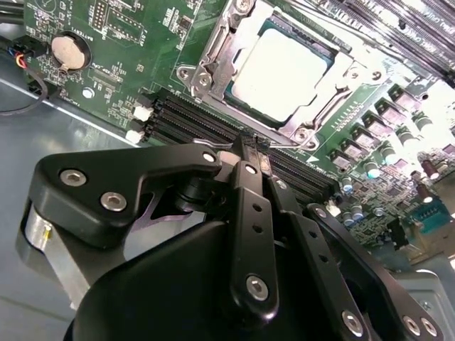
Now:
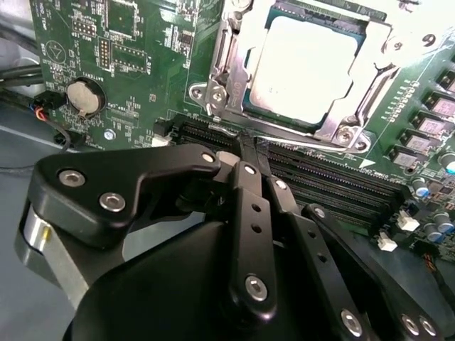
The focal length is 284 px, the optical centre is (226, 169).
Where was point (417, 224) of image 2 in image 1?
[339, 211]
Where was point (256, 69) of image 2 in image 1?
[242, 66]
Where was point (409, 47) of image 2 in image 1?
[362, 78]
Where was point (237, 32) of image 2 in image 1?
[233, 31]
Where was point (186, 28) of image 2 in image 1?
[187, 14]
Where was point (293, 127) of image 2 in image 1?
[261, 120]
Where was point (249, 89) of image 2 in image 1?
[232, 82]
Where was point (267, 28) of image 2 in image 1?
[259, 35]
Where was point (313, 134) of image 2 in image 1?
[277, 130]
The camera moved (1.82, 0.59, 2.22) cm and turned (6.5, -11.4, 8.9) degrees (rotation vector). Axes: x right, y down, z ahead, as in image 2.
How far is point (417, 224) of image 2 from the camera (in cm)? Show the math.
Same point in image 1: (339, 211)
Lens distortion: small
Without the rotation = (339, 211) rotated by (-6.5, 11.4, -8.9) degrees = (423, 226)
Disparity in x = 423 - 417 = 6 px, too small to triangulate
Depth ~ 15.4 cm
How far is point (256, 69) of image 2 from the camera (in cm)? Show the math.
Same point in image 1: (242, 66)
Lens distortion: small
Without the rotation = (242, 66) rotated by (-6.5, 11.4, -8.9) degrees = (285, 93)
Disparity in x = 285 - 256 = 29 px
Pixels from centre = 285 - 226 = 59 px
Depth = (focal length * move right - pixels from centre * move ahead) / disparity = (284 * 1.82 - 59 * 2.22) / 29 = (516.88 - 130.98) / 29 = 385.9 / 29 = 13.3 cm
